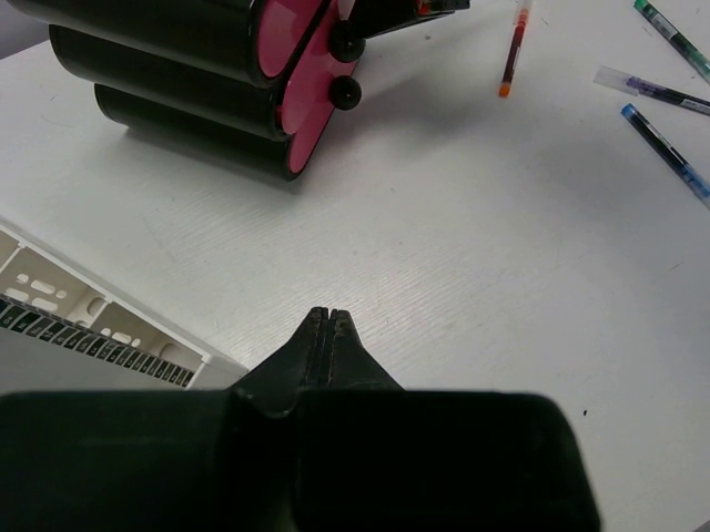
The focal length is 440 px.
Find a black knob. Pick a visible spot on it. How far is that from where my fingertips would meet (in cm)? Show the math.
Where the fingertips would meet: pixel (330, 319), depth ≈ 14.9 cm
Black knob: pixel (346, 47), depth ≈ 35.1 cm
Ahead = object depth - fingertip depth = 35.1 - 14.9 = 20.2 cm
Right of the fingertips ≈ 0.5 cm
Down from the fingertips ≈ -19.8 cm
Distance = √(ahead² + right² + down²) = √(20.2² + 0.5² + (-19.8)²) = 28.3 cm
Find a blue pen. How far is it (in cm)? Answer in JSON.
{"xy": [663, 149], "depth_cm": 40.0}
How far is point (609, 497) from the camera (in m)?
0.315
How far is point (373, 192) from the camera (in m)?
0.403
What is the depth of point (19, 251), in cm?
30.1
